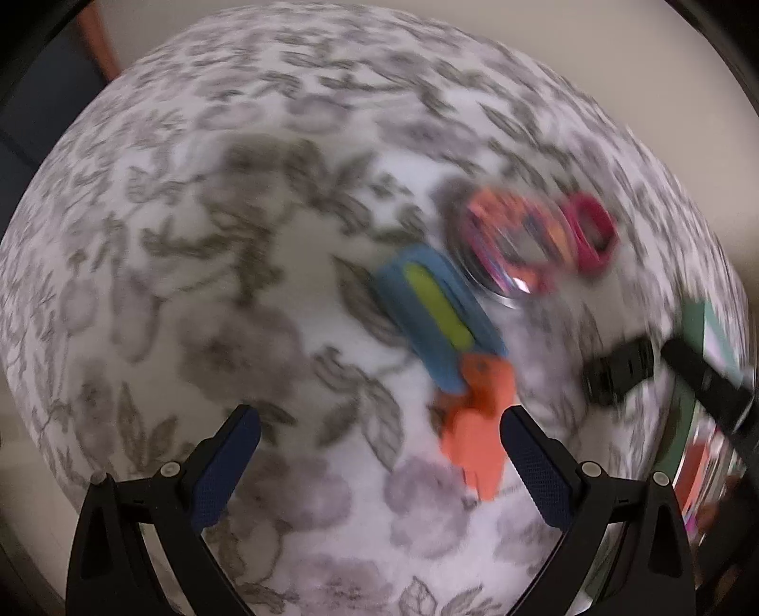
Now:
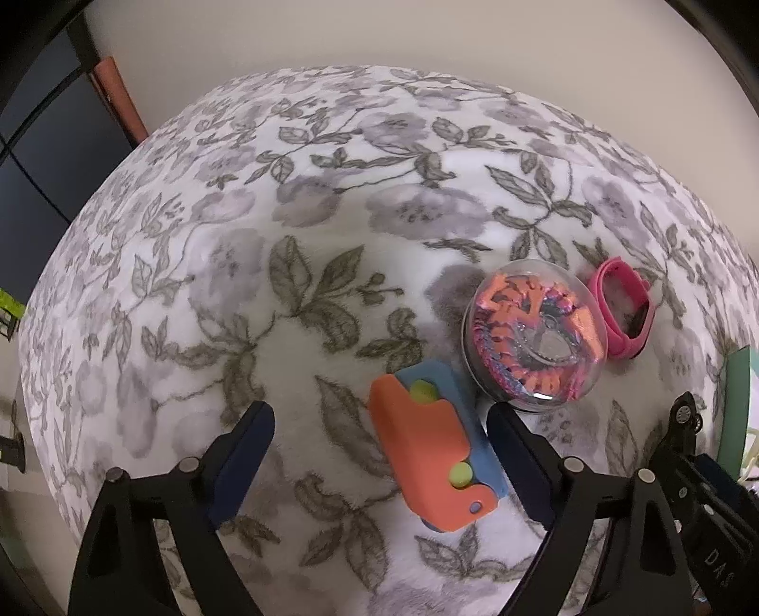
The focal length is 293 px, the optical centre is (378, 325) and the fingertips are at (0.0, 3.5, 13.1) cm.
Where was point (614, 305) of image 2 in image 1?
[584, 231]
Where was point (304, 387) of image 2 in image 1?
[321, 266]
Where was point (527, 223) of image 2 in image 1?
[515, 155]
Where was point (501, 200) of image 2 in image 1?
[494, 134]
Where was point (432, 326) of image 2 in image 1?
[435, 221]
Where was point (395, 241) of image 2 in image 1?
[402, 152]
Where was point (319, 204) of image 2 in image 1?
[330, 117]
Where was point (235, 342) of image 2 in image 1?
[250, 229]
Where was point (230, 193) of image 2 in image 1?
[235, 105]
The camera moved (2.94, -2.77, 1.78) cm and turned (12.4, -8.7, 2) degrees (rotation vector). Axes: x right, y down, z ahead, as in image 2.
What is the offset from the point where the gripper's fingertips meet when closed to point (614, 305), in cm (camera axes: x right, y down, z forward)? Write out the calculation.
In image 1: (584, 231)
Lens distortion: noticeable, but triangulation still works here
With the camera's turn undone = (584, 231) rotated by (-12.4, 8.7, -2) degrees = (643, 282)
Shift in x = 643 - 614 = 29 px
Pixels from centre = 643 - 378 = 265 px
Depth = (focal length * move right - pixels from centre * move ahead) / shift = (293 * 2.94 - 265 * 1.78) / 29 = (861.42 - 471.7) / 29 = 389.72 / 29 = 13.4 cm
Right of the camera ~ 14.3 cm
Down from the camera ~ -1.2 cm
Offset = (right, down, depth) - fingertips = (14.3, -1.2, 13.4) - (0.0, 3.5, 13.1) = (14.3, -4.7, 0.3) cm
Between the fingers? no
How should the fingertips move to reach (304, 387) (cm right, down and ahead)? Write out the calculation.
In image 1: (321, 266)
Lens distortion: small
With the camera's turn undone = (321, 266) rotated by (-12.4, 8.7, -2) degrees = (366, 332)
Shift in x = 366 - 304 = 62 px
Pixels from centre = 366 - 378 = -12 px
Depth = (focal length * move right - pixels from centre * move ahead) / shift = (293 * 2.94 - (-12) * 1.78) / 62 = (861.42 - (-21.36)) / 62 = 882.78 / 62 = 14.2 cm
Right of the camera = (x - centre x) * depth / focal length = (304 - 378) * 14.2 / 293 = -3.6 cm
Down from the camera = (y - centre y) * depth / focal length = (387 - 325) * 14.2 / 293 = 3.0 cm
Offset = (right, down, depth) - fingertips = (-3.6, 3.0, 14.2) - (0.0, 3.5, 13.1) = (-3.6, -0.5, 1.1) cm
Between the fingers? maybe
